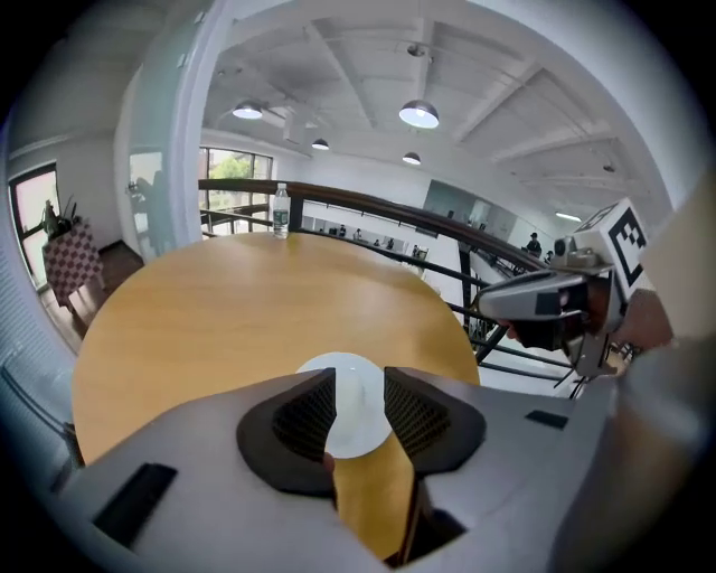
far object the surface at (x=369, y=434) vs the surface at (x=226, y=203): The surface at (x=226, y=203)
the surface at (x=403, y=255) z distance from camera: 78 cm
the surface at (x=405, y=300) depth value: 47 cm
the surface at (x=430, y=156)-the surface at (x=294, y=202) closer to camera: The surface at (x=294, y=202)
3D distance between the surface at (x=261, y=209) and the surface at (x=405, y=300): 642 cm
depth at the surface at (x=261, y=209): 514 cm
